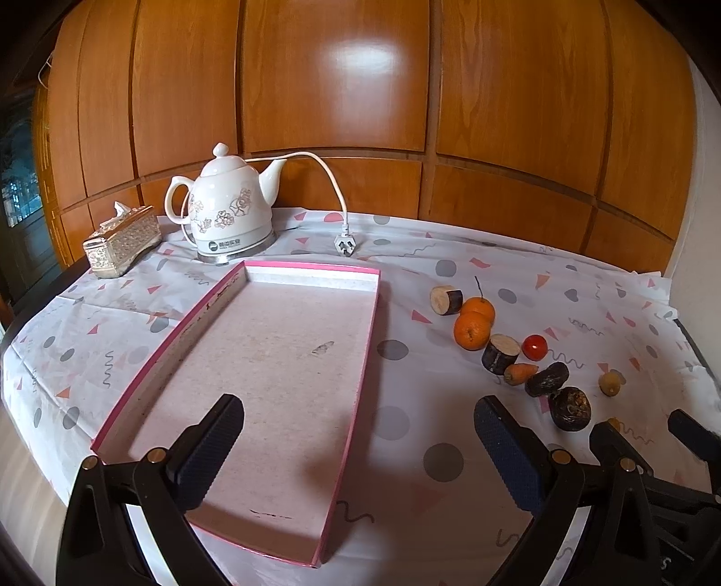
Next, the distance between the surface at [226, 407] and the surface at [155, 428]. Straight-line distance, the surface at [226, 407] to the surface at [155, 428]: 155 mm.
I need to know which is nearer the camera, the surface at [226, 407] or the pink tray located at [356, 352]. Of the pink tray located at [356, 352] and the surface at [226, 407], the one nearer the lens is the surface at [226, 407].
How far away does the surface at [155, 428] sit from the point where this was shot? Measured from the camera, the surface at [155, 428] is 170 mm away.
